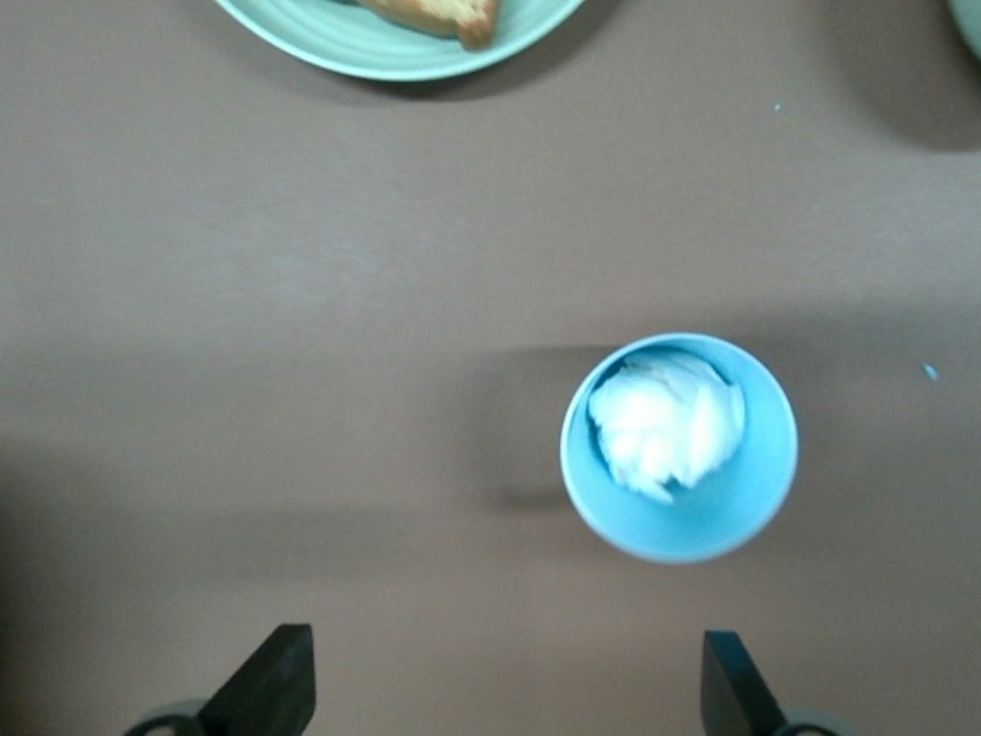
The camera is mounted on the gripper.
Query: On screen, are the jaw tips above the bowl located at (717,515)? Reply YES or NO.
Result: NO.
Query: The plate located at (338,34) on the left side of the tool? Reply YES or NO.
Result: YES
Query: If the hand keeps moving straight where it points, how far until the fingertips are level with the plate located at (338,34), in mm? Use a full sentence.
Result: The fingertips would draw level with the plate located at (338,34) after a forward move of 117 mm.
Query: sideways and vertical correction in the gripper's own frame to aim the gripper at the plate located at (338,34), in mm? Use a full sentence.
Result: The in-plane displacement from the gripper axis to the plate located at (338,34) amounts to 75 mm to the left and 206 mm up.
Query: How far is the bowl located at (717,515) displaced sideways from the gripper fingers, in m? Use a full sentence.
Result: Laterally, the bowl located at (717,515) lies away from the gripper tips by 0.072 m to the right.
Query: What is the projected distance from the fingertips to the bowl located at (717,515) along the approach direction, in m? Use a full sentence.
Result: Looking down the gripper's axis, the fingertips are behind the bowl located at (717,515) by 0.082 m.
